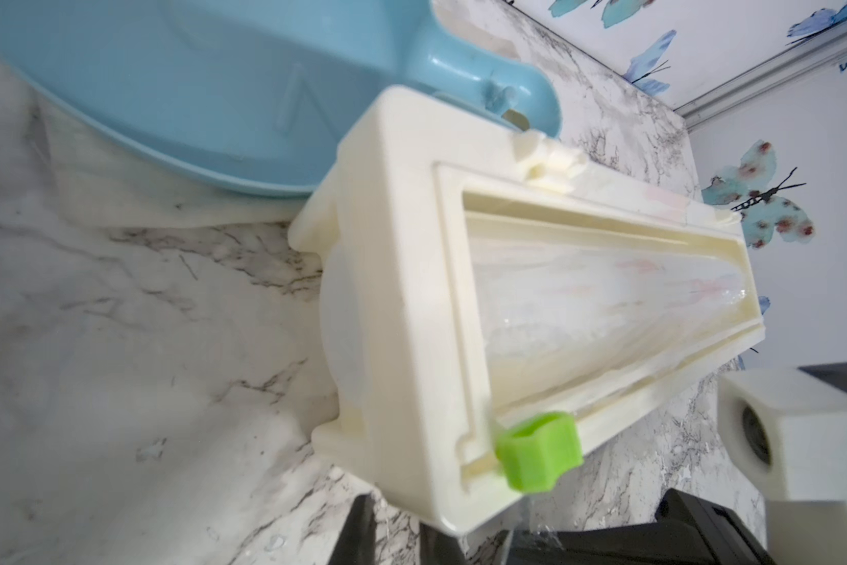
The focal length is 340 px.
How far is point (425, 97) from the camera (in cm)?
7.9
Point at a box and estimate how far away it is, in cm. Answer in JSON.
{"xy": [404, 296], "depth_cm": 7.0}
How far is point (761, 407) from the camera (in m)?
0.099
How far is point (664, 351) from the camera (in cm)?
14.9
